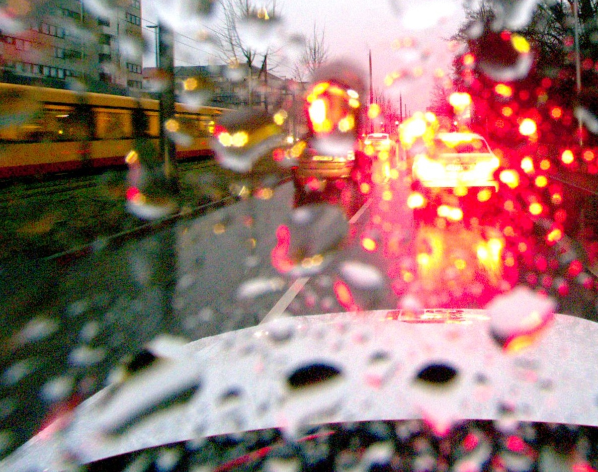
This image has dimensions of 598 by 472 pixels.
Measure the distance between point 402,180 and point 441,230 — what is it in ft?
3.91

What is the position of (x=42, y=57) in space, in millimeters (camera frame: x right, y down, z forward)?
(-32018, -23043, 68416)

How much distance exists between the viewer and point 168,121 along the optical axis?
11.5 meters

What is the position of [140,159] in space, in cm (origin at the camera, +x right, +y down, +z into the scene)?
(-636, -329, 2229)

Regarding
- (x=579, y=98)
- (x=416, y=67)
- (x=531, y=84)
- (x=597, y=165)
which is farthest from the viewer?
(x=416, y=67)

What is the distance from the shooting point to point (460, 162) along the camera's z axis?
8.79 meters

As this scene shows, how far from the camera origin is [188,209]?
9782mm

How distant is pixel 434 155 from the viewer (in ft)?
29.1

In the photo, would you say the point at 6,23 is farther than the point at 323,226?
Yes

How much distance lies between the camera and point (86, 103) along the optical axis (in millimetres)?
18976

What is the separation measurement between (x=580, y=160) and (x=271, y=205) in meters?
9.18

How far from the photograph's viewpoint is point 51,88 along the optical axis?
17.6 metres

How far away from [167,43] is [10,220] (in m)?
4.45

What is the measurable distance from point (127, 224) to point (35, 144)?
33.4ft

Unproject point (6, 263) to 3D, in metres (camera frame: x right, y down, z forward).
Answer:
(-3.16, 0.20, 6.64)

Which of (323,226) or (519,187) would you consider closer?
(519,187)

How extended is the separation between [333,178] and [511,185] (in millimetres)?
4636

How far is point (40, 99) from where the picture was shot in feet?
55.9

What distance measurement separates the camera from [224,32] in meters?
15.8

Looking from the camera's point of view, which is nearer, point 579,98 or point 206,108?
point 579,98

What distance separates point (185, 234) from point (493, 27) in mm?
22396

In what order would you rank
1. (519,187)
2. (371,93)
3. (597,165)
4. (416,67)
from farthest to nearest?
(416,67), (371,93), (597,165), (519,187)

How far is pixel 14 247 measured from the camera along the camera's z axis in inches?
285
